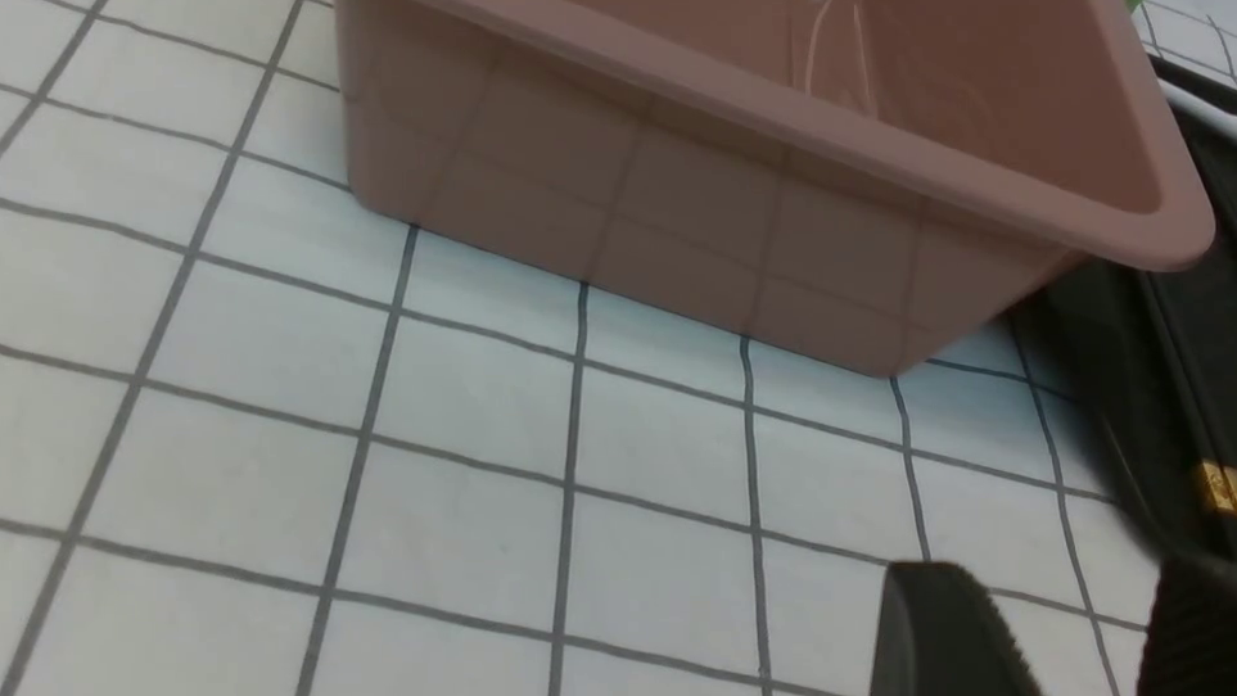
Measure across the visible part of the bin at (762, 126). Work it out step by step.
Actual span ≈ 20.9 cm
Edge pixels: (344, 129), (1177, 129)
Apparent span = 1177 − 344 = 833 px
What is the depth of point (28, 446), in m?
0.227
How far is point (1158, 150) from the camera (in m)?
0.287
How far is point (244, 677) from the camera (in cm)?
21.2
